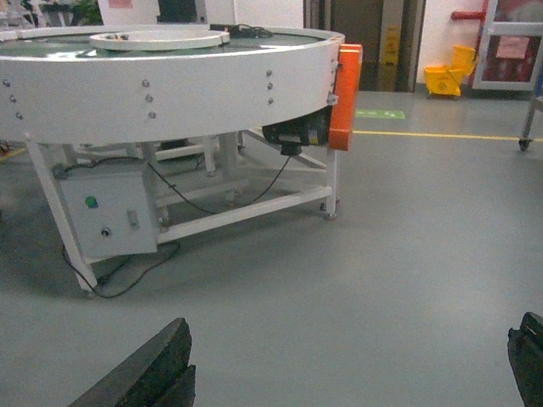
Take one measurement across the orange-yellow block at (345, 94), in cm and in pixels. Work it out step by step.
Physical size ≈ 43.8 cm
Endpoints: (338, 149), (352, 44)
Size in pixels = √((352 - 338)² + (149 - 44)²) = 106 px
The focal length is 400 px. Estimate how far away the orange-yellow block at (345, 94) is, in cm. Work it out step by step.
Depth = focal length × physical size / size in pixels = 400 × 43.8 / 106 = 165.3 cm
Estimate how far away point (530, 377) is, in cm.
9.7
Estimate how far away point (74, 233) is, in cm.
138.7
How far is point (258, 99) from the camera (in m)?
1.323
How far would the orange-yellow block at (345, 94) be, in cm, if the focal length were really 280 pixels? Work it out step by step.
Depth = focal length × physical size / size in pixels = 280 × 43.8 / 106 = 115.7 cm
